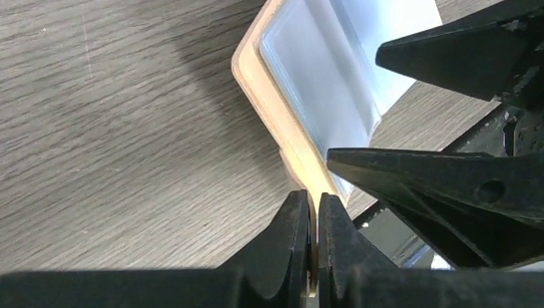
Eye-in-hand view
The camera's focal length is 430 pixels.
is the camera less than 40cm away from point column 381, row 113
Yes
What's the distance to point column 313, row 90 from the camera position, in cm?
20.9
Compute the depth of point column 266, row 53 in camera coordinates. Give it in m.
0.175
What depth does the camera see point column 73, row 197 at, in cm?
16.8
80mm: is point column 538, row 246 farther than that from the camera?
Yes
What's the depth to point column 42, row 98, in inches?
6.1
